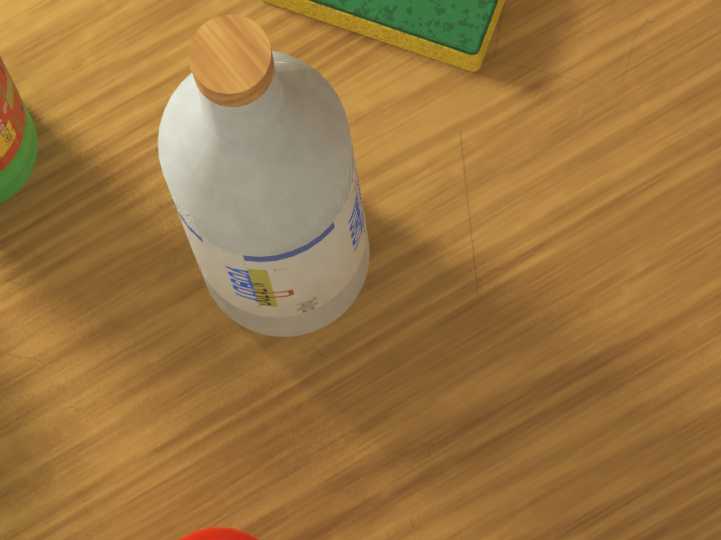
Estimate the distance between the camera and the bottle @ (265, 182). -> The camera is separated from the bottle @ (265, 182) by 1.3 m.
Estimate the distance between the camera and pixel (218, 252). -> The camera is separated from pixel (218, 252) by 1.3 m.
Estimate the distance between the camera and pixel (446, 14). -> The camera is separated from pixel (446, 14) by 1.5 m.
Estimate the distance between the camera and pixel (369, 9). -> The camera is separated from pixel (369, 9) by 1.5 m.
